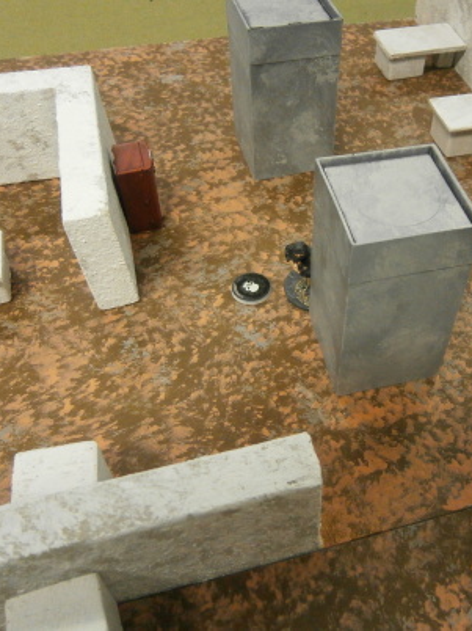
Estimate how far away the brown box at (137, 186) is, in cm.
51.4
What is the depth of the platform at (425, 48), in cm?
70.4
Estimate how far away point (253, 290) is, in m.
0.483
